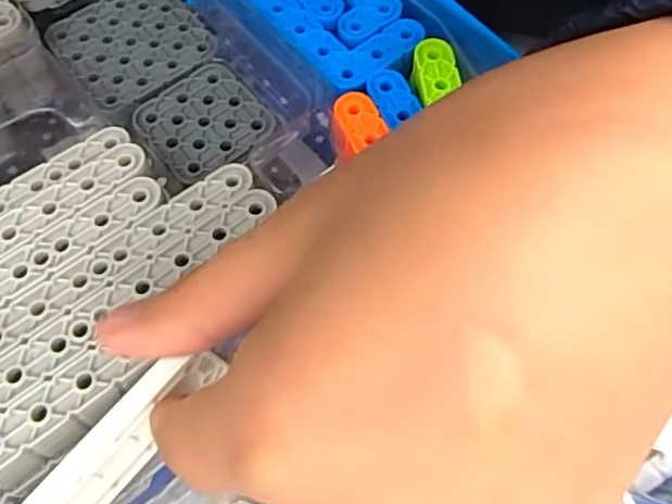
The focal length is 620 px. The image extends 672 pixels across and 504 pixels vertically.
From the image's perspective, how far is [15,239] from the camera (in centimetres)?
17.6

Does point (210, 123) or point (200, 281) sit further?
point (210, 123)

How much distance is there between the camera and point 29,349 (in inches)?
6.46

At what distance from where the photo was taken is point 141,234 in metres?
0.179

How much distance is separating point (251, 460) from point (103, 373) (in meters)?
0.088

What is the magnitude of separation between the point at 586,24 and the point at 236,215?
0.104 m

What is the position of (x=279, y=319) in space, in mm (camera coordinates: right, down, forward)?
(-9, 10, 95)

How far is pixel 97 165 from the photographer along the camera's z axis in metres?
0.186

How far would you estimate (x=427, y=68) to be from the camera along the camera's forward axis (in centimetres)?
19.9

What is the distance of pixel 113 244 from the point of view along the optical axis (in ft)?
0.580

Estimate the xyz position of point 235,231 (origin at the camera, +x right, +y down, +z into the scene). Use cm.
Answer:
(-2.9, -0.6, 17.8)

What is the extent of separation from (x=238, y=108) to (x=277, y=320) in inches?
5.16

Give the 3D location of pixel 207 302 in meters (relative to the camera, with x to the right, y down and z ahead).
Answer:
(-0.027, 0.010, 0.131)

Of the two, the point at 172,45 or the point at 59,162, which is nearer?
the point at 59,162

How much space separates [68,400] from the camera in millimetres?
160

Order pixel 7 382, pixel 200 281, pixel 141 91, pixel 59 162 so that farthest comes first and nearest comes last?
pixel 141 91 → pixel 59 162 → pixel 7 382 → pixel 200 281

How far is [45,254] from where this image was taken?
175 millimetres

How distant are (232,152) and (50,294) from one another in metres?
0.070

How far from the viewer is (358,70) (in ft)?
0.658

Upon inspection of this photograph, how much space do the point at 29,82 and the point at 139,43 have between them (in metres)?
0.041

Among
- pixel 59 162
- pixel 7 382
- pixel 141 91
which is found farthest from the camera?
pixel 141 91

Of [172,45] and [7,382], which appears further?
[172,45]

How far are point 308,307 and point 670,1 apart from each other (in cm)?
8.2
